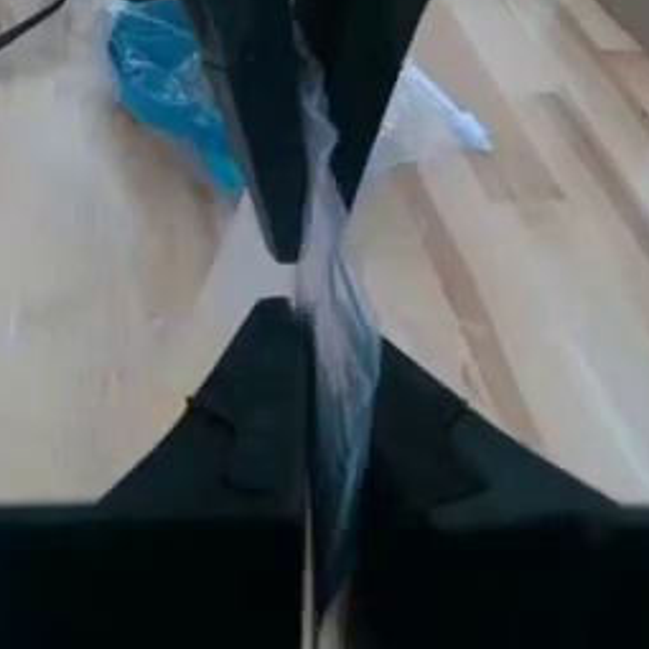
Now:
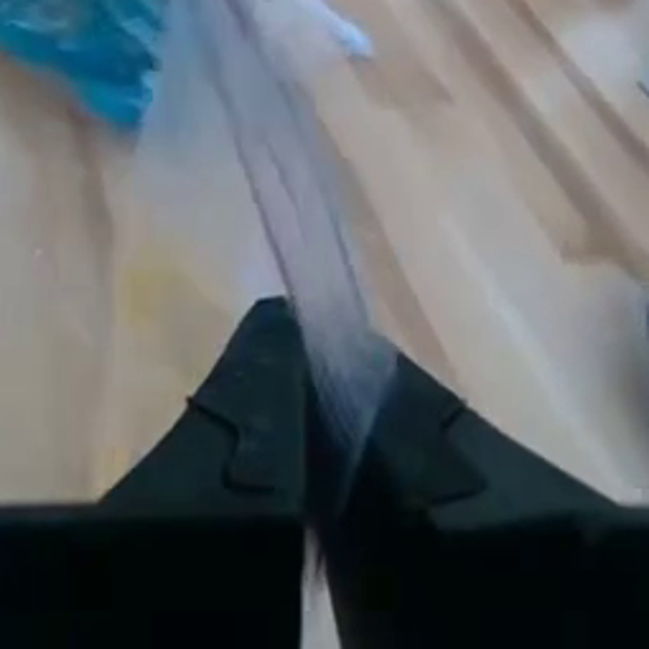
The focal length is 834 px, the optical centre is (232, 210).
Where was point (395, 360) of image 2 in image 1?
on the gripper
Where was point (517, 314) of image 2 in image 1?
[625, 424]
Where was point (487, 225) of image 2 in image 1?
[596, 329]
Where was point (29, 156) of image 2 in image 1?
[154, 220]
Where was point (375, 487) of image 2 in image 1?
on the gripper
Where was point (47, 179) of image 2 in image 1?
[169, 244]
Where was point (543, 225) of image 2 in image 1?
out of view
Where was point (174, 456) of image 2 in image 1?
on the gripper
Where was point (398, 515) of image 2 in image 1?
on the gripper
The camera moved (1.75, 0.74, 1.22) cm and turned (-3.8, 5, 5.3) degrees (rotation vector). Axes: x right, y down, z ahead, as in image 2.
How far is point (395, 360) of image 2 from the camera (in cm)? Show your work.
In image 1: it moves with the camera, so can't triangulate
Depth by eye ≈ 8.6 cm
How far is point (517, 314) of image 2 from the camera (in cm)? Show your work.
In image 1: (625, 424)
Lens distortion: small
Without the rotation = (625, 424) rotated by (3.8, -5, -5.3) degrees = (549, 327)
Disparity in x = 549 - 517 = 32 px
Pixels from centre = 549 - 232 = 317 px
Depth = (focal length · move right - pixels from centre · move ahead) / disparity = (834 · 1.75 - 317 · 1.22) / 32 = (1459.5 - 386.74) / 32 = 1072.76 / 32 = 33.5 cm
